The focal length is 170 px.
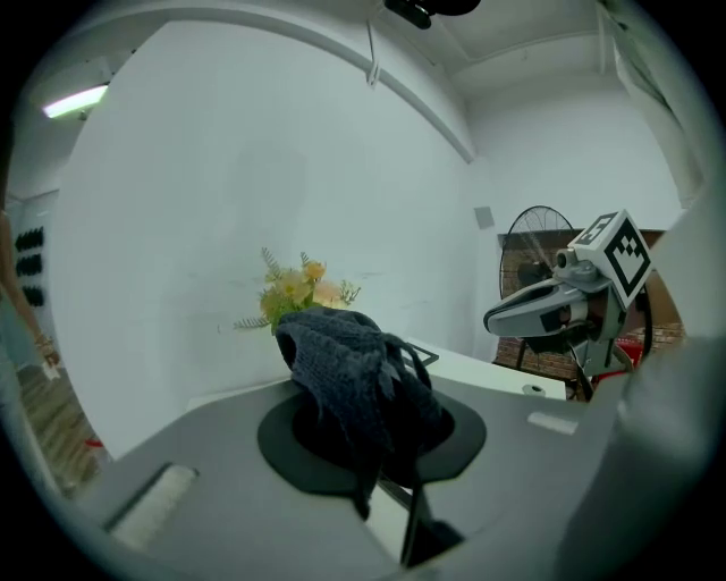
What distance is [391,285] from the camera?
0.680 m

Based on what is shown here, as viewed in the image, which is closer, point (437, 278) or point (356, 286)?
point (356, 286)

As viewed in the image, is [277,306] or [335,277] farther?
[335,277]

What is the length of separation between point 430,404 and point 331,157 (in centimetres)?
66.3

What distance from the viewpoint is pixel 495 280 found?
139.9cm

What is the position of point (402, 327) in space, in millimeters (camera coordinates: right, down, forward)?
(163, 175, 725)

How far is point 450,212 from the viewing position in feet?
3.323

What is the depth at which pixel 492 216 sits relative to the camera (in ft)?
4.413

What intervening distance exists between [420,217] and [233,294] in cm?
82.4

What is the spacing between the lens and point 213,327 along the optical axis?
327 mm

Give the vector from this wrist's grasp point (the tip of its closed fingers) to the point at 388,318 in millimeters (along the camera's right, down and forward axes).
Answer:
(88, 71, 564)

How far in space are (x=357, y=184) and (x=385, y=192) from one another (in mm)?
137

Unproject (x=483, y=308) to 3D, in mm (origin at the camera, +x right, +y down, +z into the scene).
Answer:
(1110, 194, 1402)

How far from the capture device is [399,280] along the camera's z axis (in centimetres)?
71.0

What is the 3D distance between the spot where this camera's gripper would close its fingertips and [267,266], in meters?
0.407

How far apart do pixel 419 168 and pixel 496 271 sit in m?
1.234

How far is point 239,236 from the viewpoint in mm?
358

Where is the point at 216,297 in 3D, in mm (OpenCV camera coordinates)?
(-353, 25, 331)

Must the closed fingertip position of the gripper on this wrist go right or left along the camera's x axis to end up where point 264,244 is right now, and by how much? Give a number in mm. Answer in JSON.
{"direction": "left", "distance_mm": 265}

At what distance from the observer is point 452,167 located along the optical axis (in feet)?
3.504

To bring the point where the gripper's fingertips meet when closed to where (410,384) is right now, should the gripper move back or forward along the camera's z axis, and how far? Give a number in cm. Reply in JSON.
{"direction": "back", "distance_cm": 3.7}

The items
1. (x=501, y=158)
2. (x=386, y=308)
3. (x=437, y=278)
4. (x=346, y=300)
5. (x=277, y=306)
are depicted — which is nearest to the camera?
(x=277, y=306)

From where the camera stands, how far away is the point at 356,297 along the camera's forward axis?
580 millimetres

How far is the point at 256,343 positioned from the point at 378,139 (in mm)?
891

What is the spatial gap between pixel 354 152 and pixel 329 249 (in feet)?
1.292

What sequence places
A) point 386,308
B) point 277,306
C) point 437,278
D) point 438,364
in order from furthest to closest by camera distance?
1. point 437,278
2. point 386,308
3. point 438,364
4. point 277,306

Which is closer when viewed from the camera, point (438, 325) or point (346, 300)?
point (346, 300)
